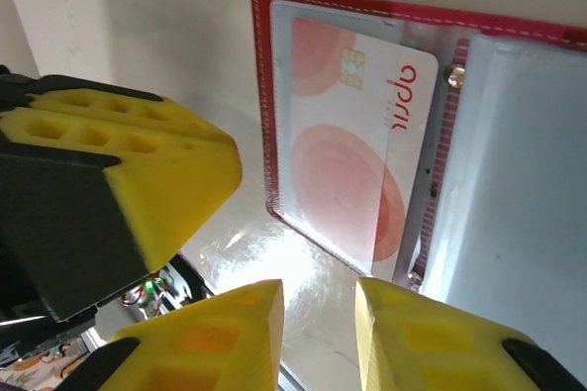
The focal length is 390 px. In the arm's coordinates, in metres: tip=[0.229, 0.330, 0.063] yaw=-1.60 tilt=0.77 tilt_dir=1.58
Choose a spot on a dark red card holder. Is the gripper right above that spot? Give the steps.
Dark red card holder: pixel (262, 69)
Where the gripper would land: (415, 220)
Error right in the picture ≈ -0.075 m
Error up in the picture ≈ 0.033 m
Picture right, in the arm's axes = (cos(yaw), sin(yaw)) = (cos(-1.60), sin(-1.60)) = (-0.029, -1.000)
Picture up, in the arm's axes = (-sin(yaw), cos(yaw)) = (1.000, -0.029)
Move = error right × picture right + error up × picture up = -0.075 × (-0.029, -1.000) + 0.033 × (1.000, -0.029) = (0.035, 0.074) m
Target = tip + move = (0.229, 0.330) + (0.035, 0.074) = (0.264, 0.404) m
Distance to move = √(0.035² + 0.074²) = 0.082 m
Lined up (within 0.02 m)? 0.082 ≥ 0.02, so no
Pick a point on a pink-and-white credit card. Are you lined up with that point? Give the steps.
Pink-and-white credit card: pixel (346, 148)
Where the gripper would land: (415, 220)
Error right in the picture ≈ -0.027 m
Error up in the picture ≈ 0.015 m
Picture right, in the arm's axes = (cos(yaw), sin(yaw)) = (cos(-1.60), sin(-1.60)) = (-0.029, -1.000)
Picture up, in the arm's axes = (-sin(yaw), cos(yaw)) = (1.000, -0.029)
Move = error right × picture right + error up × picture up = -0.027 × (-0.029, -1.000) + 0.015 × (1.000, -0.029) = (0.016, 0.027) m
Target = tip + move = (0.229, 0.330) + (0.016, 0.027) = (0.245, 0.357) m
Distance to move = √(0.016² + 0.027²) = 0.031 m
Lined up (within 0.02 m)? 0.031 ≥ 0.02, so no
